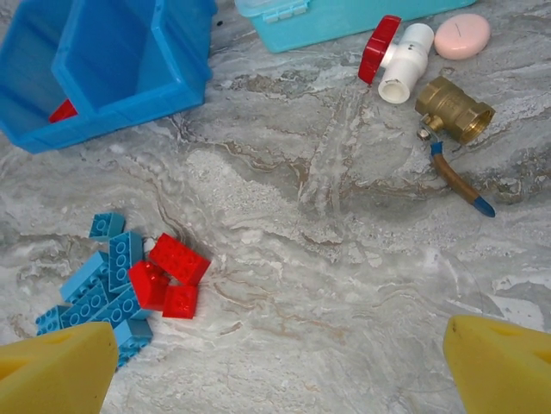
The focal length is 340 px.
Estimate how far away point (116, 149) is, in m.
0.486
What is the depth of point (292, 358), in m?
0.290
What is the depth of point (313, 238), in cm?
32.4
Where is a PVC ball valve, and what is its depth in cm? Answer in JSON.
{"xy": [405, 59], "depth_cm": 31.7}
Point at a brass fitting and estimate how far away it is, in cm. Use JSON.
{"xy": [446, 108], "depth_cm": 28.9}
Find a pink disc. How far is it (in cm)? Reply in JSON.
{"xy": [461, 36], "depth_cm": 32.5}
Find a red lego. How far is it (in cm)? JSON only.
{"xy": [178, 260], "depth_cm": 35.0}
